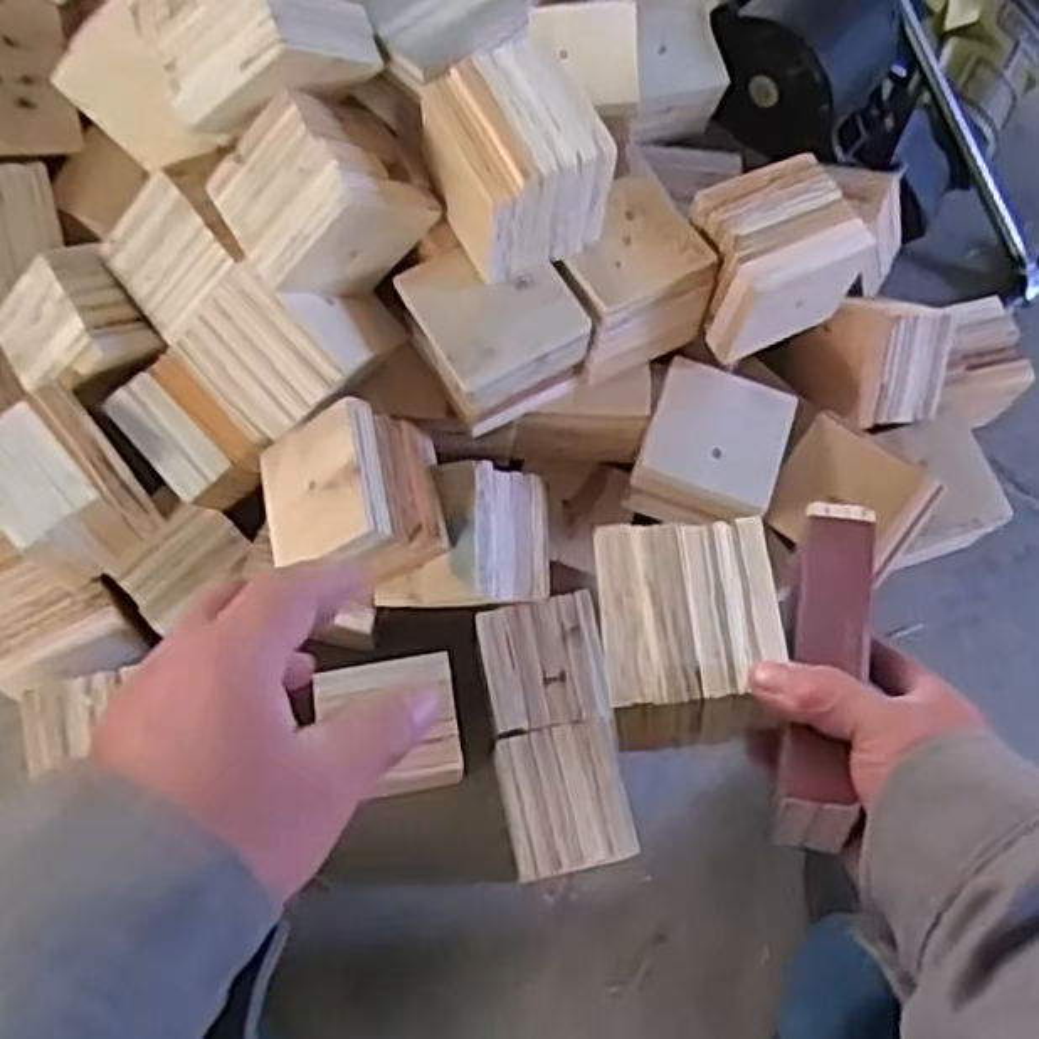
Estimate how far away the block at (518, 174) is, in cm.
66.3
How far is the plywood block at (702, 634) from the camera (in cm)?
51.9
